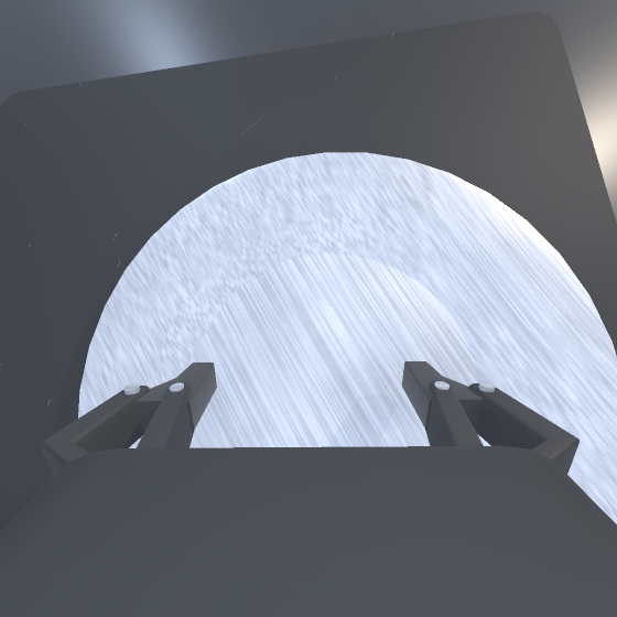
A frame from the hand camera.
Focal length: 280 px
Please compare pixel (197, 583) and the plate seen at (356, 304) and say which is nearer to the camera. Pretty sure it's pixel (197, 583).
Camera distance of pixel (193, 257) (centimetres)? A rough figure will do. Pixel (193, 257) sits about 14 cm away.
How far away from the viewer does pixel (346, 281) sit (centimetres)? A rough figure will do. I'd say 14 cm.
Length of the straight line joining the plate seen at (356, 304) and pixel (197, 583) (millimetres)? About 114 mm, straight-line.
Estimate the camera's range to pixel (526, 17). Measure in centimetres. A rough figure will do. It's roughly 16 cm from the lens.
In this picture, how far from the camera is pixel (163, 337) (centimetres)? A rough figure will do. Somewhere near 14 cm.
